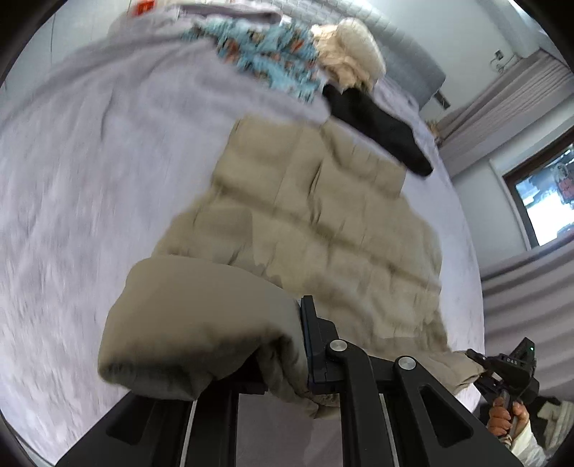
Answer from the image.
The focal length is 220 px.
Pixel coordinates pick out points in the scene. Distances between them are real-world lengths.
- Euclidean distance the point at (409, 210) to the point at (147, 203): 20.3 inches.
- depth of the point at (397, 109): 36.8 inches.
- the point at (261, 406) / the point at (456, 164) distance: 74.6 inches.
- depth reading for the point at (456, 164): 50.3 inches.
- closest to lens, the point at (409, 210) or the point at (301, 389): The point at (301, 389).
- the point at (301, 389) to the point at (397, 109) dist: 51.7 inches.
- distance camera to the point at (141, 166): 9.6 inches.
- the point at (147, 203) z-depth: 9.2 inches.
